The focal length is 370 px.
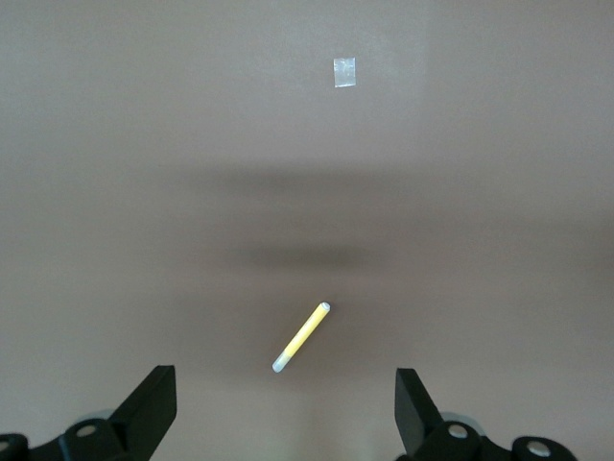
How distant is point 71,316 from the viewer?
0.541 metres

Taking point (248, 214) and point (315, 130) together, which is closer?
point (315, 130)

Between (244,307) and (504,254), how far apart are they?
14.14 inches

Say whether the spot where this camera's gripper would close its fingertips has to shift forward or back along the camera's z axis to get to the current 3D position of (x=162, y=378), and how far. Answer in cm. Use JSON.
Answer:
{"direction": "back", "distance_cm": 2.7}

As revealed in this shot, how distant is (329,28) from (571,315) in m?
0.493

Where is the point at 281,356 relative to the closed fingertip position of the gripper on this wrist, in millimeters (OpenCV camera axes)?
(-31, 115, 377)

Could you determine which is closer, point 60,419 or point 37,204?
point 37,204

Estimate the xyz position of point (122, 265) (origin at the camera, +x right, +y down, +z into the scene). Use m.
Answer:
(-0.259, 0.043, 0.511)

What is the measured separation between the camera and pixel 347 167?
0.457 meters

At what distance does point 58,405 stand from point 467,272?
0.667m

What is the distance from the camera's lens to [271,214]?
1.577ft

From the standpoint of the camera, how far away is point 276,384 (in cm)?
56.8

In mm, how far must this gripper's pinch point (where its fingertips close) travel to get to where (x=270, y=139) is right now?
338

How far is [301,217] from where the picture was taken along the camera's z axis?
0.480 meters

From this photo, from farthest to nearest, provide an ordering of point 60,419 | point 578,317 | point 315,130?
1. point 60,419
2. point 578,317
3. point 315,130

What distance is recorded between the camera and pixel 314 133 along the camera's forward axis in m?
0.446

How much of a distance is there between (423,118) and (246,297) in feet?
1.073

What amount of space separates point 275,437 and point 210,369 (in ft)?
0.536

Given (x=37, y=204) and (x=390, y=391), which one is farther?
(x=390, y=391)

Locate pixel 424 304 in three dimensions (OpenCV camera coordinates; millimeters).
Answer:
(159, 97, 515)

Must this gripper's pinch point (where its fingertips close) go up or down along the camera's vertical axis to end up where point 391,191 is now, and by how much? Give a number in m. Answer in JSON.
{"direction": "up", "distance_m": 0.116}

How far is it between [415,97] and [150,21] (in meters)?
0.312

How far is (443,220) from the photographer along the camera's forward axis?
475mm

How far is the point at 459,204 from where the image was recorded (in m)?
0.467

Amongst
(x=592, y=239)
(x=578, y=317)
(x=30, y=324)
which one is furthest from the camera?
(x=30, y=324)

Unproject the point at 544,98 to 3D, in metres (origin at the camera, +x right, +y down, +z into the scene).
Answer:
(0.269, -0.156, 0.423)

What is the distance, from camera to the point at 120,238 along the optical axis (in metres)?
0.498
